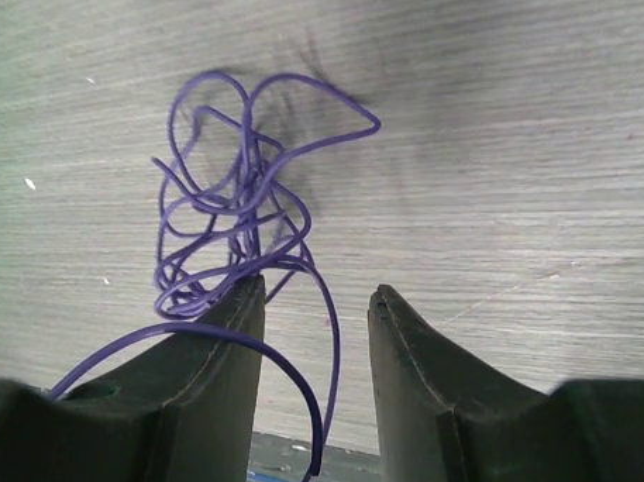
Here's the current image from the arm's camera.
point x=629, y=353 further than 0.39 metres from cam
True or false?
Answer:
false
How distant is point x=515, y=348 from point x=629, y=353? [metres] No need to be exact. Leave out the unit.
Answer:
0.04
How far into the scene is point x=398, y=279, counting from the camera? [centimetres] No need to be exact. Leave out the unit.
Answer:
21
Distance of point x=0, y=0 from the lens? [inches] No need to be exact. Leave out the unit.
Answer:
7
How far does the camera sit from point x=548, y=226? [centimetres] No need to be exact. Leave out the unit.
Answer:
17
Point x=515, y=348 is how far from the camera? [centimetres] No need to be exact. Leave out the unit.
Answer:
21
